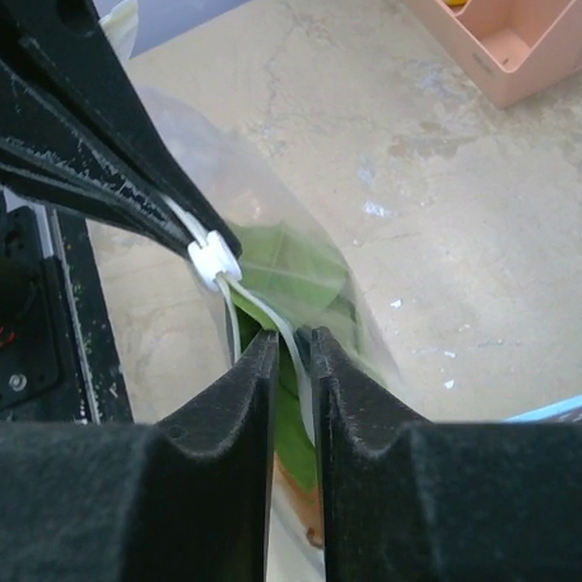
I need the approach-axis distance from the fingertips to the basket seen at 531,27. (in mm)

369 mm or so.

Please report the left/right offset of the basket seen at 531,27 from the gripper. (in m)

About 0.209 m right, I think.

